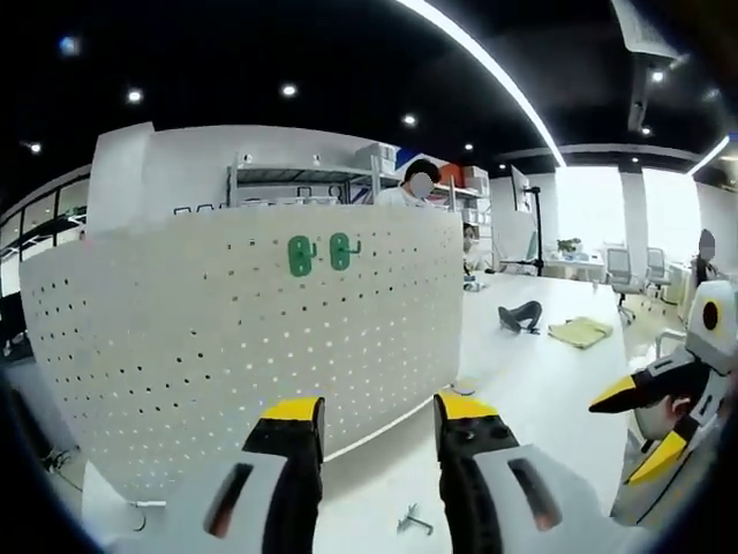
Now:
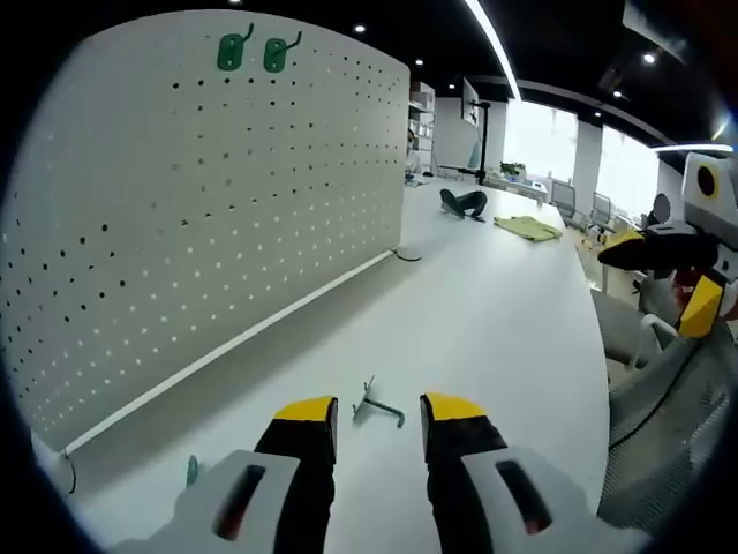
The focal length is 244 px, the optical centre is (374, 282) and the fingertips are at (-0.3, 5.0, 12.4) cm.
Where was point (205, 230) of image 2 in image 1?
[274, 389]
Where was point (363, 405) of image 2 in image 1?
[406, 520]
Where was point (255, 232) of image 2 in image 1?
[315, 390]
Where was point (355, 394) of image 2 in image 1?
[401, 512]
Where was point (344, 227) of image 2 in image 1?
[395, 375]
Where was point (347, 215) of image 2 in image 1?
[399, 364]
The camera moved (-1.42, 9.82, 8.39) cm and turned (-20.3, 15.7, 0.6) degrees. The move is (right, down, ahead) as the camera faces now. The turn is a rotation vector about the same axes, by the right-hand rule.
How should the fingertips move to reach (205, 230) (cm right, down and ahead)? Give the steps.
Match in image 1: (274, 389)
Lens distortion: too large to triangulate
Depth by eye ~ 18.3 cm
Right of the camera ~ -15.7 cm
Down from the camera ~ -4.8 cm
From the fingertips = (right, down, depth) - fingertips = (-15.7, -4.8, 18.3) - (-0.3, 5.0, 12.4) = (-15.4, -9.8, 5.9) cm
Would the fingertips close on that exact spot? no
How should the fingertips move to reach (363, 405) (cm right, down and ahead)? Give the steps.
Match in image 1: (406, 520)
Lens distortion: too large to triangulate
Depth by eye ~ 20.0 cm
Right of the camera ~ -1.0 cm
Down from the camera ~ 11.1 cm
From the fingertips = (right, down, depth) - fingertips = (-1.0, 11.1, 20.0) - (-0.3, 5.0, 12.4) = (-0.7, 6.1, 7.6) cm
Would the fingertips close on that exact spot? no
